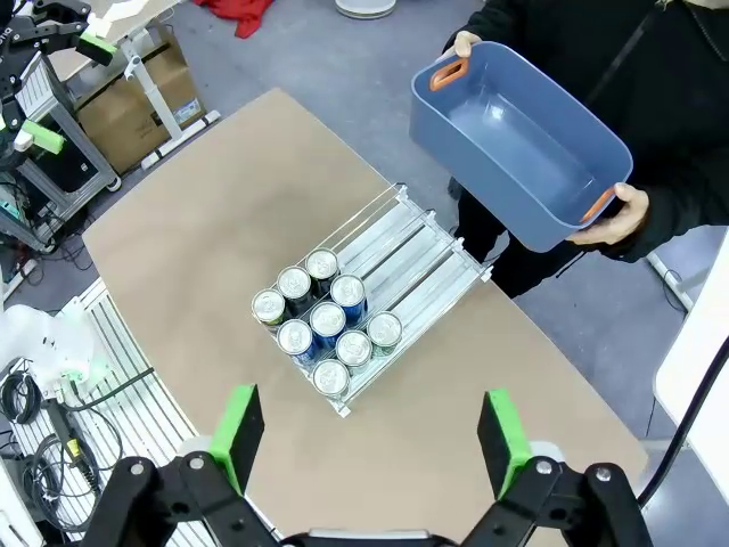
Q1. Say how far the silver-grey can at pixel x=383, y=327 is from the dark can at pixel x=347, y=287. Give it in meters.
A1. Roughly 0.079 m.

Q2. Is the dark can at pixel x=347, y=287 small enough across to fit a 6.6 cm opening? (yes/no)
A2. Yes.

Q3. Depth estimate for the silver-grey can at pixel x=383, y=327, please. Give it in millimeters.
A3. Roughly 586 mm.

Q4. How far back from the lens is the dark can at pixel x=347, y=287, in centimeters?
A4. Roughly 60.7 cm.

